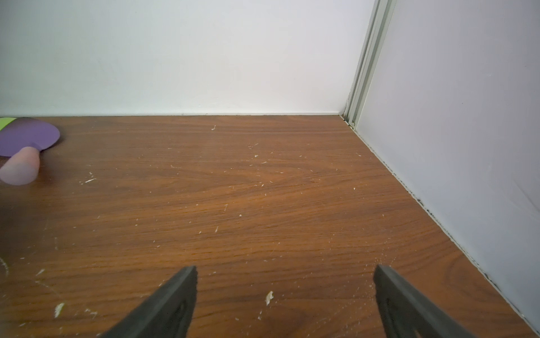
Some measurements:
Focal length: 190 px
Of the pair the spot at pixel (61, 56) and the spot at pixel (320, 200), the one farther out is the spot at pixel (61, 56).
The range from the camera to the spot at pixel (243, 126) is 0.42 m.
Measured from the camera, the spot at pixel (301, 52) is 0.40 m away.
Checking the spot at pixel (134, 220) against the spot at pixel (204, 175), the one with less depth is the spot at pixel (134, 220).
Seen from the camera, the spot at pixel (490, 218) lies at a depth of 0.22 m.
From the spot at pixel (301, 52) to the spot at pixel (320, 200) it is 0.31 m.
